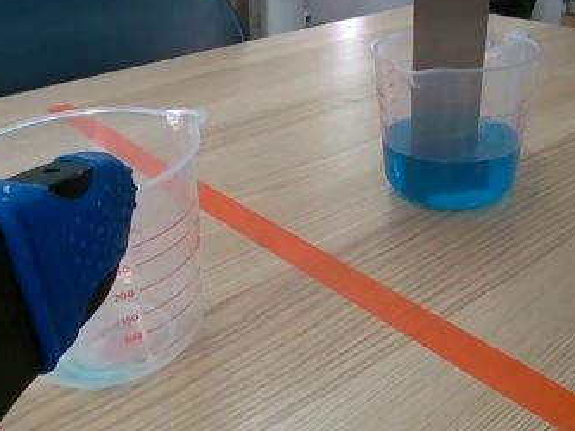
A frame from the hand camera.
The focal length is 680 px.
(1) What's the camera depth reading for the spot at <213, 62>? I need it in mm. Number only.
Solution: 680
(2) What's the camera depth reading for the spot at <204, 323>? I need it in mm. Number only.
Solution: 303
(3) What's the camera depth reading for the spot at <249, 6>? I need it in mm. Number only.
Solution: 2553
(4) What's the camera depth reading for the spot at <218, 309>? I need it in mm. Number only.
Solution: 311
